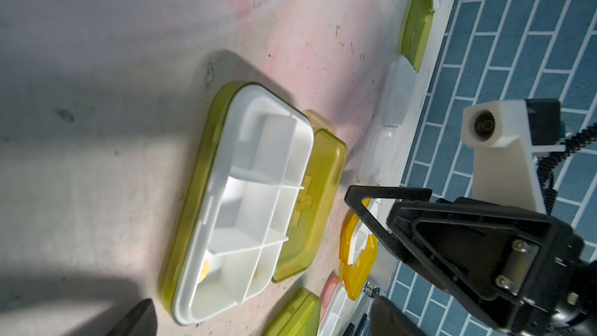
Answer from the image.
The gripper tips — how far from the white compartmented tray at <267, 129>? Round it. 6 cm
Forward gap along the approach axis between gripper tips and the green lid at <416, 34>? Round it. 26 cm
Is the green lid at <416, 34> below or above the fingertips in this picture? above
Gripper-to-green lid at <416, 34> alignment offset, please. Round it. 18 cm right; 8 cm up
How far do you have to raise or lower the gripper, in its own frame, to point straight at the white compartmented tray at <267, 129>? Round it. 5 cm up
